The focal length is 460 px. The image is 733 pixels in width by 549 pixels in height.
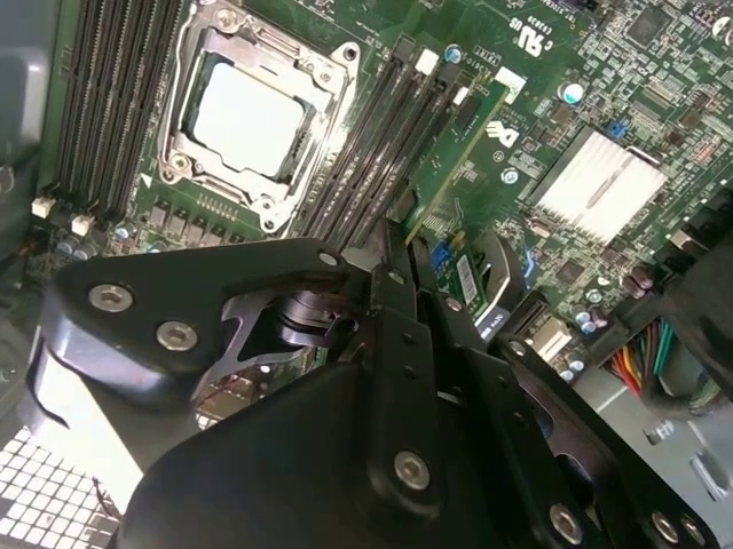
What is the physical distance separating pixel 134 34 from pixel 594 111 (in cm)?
20.6

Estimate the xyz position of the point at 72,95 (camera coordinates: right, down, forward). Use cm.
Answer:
(-13.6, -8.2, 20.9)

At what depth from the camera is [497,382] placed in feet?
0.312

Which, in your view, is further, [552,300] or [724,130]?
[552,300]

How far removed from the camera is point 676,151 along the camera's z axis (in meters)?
0.208

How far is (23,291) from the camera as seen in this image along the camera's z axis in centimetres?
27.2

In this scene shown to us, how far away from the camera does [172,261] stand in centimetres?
8.9

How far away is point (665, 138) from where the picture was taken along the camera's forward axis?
205 millimetres

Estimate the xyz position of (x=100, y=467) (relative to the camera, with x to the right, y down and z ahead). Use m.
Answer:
(-0.042, 0.032, 0.072)

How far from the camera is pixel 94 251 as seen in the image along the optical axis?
257 mm

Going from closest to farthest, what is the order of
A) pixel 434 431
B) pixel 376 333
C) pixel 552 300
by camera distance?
pixel 434 431 < pixel 376 333 < pixel 552 300

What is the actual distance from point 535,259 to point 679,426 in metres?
0.103

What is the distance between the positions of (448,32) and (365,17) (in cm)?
3.5

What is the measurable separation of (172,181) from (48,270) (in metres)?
0.107

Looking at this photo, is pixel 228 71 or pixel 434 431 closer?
pixel 434 431

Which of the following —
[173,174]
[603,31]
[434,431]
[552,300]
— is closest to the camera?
[434,431]

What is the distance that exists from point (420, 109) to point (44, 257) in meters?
0.230

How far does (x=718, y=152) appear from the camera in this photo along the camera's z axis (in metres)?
0.207

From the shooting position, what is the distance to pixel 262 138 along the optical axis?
0.211 m

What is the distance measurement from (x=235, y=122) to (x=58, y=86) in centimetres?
8.6

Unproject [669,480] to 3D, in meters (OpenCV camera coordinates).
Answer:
(0.140, 0.096, 0.205)

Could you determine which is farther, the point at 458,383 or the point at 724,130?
the point at 724,130

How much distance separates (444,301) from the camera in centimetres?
13.5
